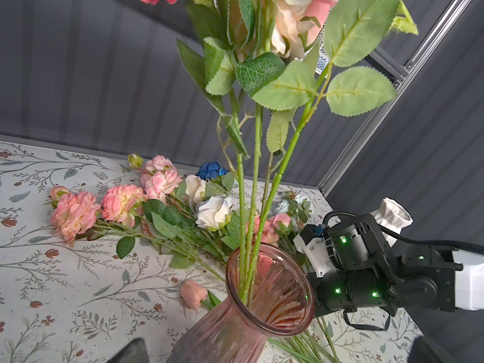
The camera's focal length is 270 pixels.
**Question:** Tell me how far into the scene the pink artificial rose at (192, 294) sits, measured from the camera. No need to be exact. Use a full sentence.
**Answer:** The pink artificial rose at (192, 294) is at a depth of 17 inches.

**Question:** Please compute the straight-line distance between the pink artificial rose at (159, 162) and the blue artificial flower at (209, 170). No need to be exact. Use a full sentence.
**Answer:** Measured in 3D, the distance from the pink artificial rose at (159, 162) to the blue artificial flower at (209, 170) is 4 inches.

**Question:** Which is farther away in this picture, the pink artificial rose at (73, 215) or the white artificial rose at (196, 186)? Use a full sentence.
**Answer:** Out of the pink artificial rose at (73, 215) and the white artificial rose at (196, 186), the one further from the camera is the white artificial rose.

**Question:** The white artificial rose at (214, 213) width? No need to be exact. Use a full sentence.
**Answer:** Side to side, the width of the white artificial rose at (214, 213) is about 2 inches.

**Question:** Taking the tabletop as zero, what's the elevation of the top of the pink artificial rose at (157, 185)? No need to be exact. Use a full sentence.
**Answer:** The top of the pink artificial rose at (157, 185) is 4 inches above the tabletop.

